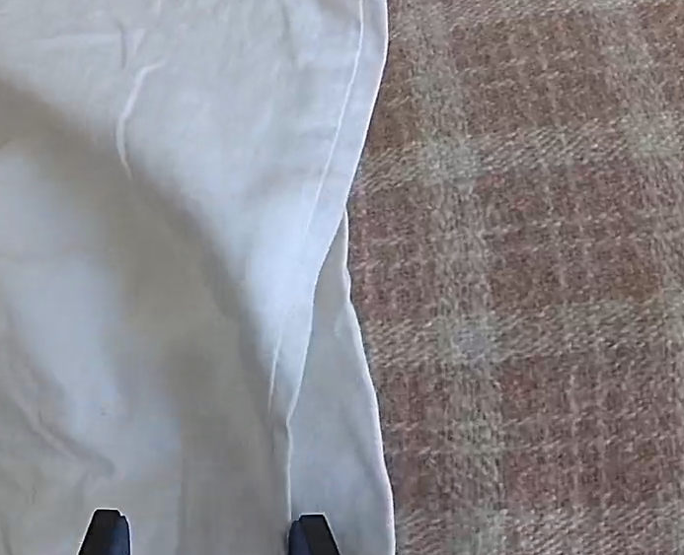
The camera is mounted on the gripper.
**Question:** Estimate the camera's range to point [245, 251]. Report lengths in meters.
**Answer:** Approximately 0.135m.

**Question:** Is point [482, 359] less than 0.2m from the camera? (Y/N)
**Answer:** Y.

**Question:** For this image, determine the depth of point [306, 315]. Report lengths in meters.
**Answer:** It's roughly 0.132m from the lens.

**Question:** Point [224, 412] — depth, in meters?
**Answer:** The depth is 0.128m.

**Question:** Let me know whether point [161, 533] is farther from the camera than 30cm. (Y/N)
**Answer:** N.

